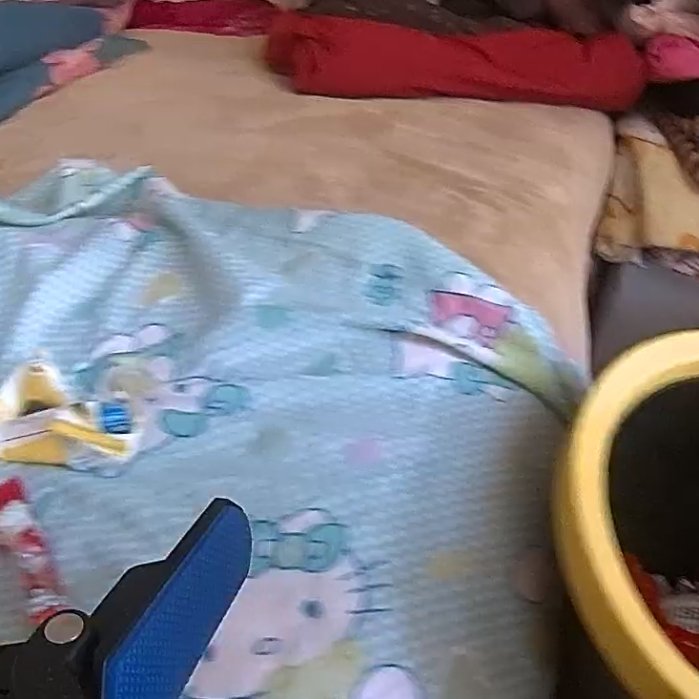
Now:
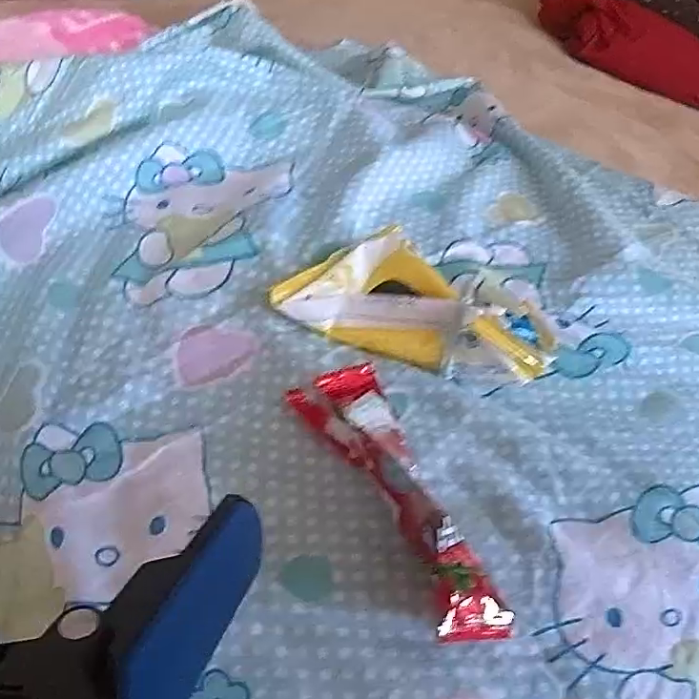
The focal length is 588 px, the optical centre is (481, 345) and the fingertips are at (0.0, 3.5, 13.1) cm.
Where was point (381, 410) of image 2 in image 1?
[21, 513]
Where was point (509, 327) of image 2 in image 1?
[98, 417]
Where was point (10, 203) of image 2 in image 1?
out of view
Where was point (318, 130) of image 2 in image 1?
[3, 275]
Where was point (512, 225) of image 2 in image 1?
[157, 305]
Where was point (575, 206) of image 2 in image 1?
[209, 266]
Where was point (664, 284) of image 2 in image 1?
[281, 316]
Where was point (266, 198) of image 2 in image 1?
out of view
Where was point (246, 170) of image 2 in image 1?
out of view
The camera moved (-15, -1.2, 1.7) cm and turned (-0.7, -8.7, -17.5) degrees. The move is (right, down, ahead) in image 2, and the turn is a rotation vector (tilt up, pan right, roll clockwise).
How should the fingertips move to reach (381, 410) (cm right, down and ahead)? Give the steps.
Same point in image 1: (21, 513)
Lens distortion: too large to triangulate
Estimated depth ~ 20.7 cm
Right of the camera = (x - centre x) * depth / focal length = (381 - 481) * 20.7 / 588 = -3.5 cm
Down from the camera = (y - centre y) * depth / focal length = (410 - 345) * 20.7 / 588 = 2.3 cm
Offset = (right, down, depth) - fingertips = (-3.5, 2.3, 20.7) - (0.0, 3.5, 13.1) = (-3.5, -1.2, 7.6) cm
Between the fingers? no
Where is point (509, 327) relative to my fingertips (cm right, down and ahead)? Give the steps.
Same point in image 1: (98, 417)
Lens distortion: too large to triangulate
Estimated depth ~ 23.2 cm
Right of the camera = (x - centre x) * depth / focal length = (509 - 481) * 23.2 / 588 = 1.1 cm
Down from the camera = (y - centre y) * depth / focal length = (327 - 345) * 23.2 / 588 = -0.7 cm
Offset = (right, down, depth) - fingertips = (1.1, -0.7, 23.2) - (0.0, 3.5, 13.1) = (1.1, -4.2, 10.1) cm
Between the fingers? no
